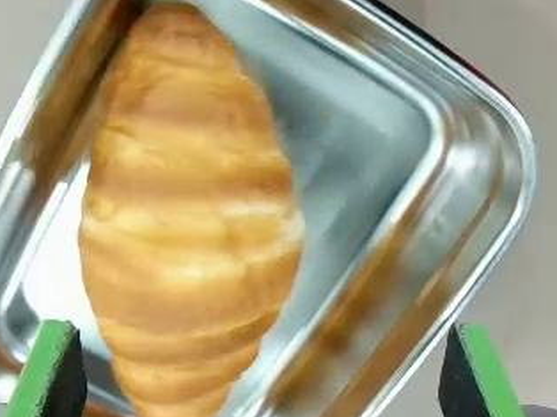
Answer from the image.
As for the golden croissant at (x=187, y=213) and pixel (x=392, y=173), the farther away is pixel (x=392, y=173).
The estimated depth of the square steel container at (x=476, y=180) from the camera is 18.4 centimeters.
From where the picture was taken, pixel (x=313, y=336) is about 22.9 centimeters away.
